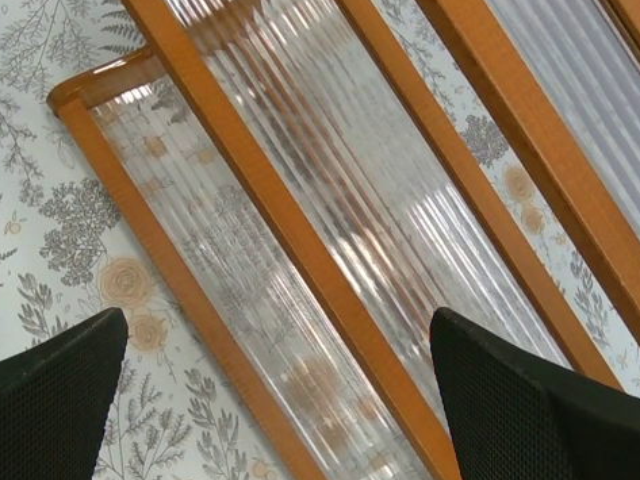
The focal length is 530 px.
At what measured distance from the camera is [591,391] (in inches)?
3.58

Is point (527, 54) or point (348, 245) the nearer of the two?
point (527, 54)

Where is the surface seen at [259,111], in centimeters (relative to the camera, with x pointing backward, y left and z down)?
(-48.0, 5.5, -11.6)

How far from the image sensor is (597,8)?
0.747 ft

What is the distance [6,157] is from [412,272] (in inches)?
14.07

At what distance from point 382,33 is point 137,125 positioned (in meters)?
0.21

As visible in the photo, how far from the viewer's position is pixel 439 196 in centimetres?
53.6

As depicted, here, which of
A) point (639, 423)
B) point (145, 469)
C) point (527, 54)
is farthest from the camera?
point (145, 469)

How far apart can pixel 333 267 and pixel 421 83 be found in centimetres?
14.3

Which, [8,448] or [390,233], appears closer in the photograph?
[8,448]

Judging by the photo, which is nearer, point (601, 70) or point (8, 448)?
point (8, 448)

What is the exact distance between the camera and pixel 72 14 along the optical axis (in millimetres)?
434

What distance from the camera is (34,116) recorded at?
404mm

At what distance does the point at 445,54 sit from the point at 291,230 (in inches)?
14.92

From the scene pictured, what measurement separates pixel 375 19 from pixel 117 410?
32.8 cm

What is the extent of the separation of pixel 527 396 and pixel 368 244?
0.40m

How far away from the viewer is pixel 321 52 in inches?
20.54

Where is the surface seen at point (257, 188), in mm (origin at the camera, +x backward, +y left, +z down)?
(-290, 34, -28)

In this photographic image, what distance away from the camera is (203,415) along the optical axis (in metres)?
0.40

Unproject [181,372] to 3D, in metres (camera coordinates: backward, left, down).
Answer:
(-0.404, 0.107, 0.103)

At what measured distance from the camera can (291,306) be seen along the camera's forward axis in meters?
0.45

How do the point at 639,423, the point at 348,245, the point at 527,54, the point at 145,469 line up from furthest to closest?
the point at 348,245, the point at 145,469, the point at 527,54, the point at 639,423

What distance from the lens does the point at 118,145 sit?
42.3 centimetres
